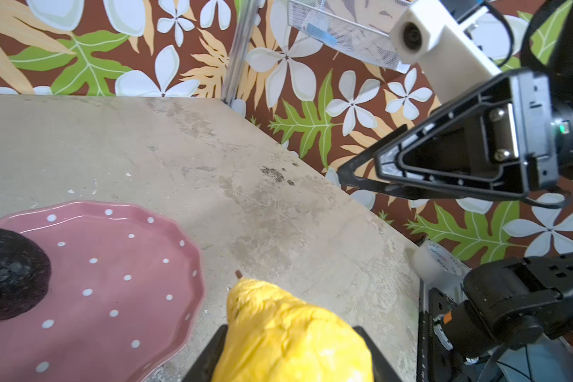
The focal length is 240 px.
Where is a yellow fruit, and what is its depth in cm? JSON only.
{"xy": [293, 369], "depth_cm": 5.9}
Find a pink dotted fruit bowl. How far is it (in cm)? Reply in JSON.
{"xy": [60, 361], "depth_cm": 17.4}
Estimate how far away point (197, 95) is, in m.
0.71
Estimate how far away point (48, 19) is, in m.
0.38
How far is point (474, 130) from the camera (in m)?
0.14
